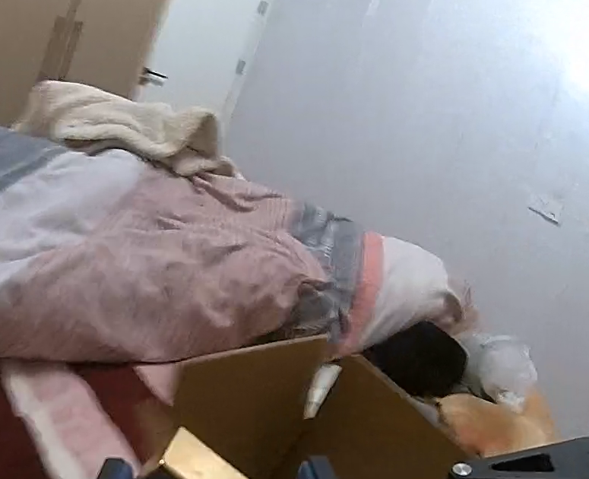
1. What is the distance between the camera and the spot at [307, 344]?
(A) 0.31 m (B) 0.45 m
(A)
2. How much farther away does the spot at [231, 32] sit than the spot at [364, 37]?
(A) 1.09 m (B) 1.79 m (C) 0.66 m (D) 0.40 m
(D)
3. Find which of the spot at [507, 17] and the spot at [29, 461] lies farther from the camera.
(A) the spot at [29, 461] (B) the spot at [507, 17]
(B)
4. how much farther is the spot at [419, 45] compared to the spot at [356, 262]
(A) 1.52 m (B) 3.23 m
(A)
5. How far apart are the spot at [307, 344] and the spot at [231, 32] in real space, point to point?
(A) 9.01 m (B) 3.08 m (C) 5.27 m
(B)
